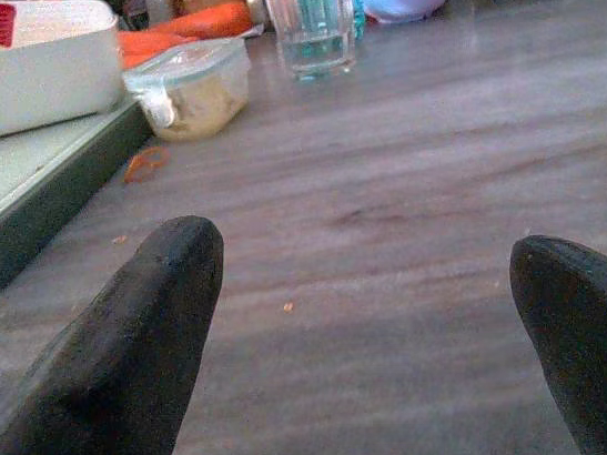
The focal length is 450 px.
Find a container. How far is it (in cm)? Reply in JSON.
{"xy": [190, 89], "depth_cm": 27.2}
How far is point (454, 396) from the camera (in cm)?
11.7
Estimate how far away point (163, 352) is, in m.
0.068
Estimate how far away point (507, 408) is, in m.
0.112
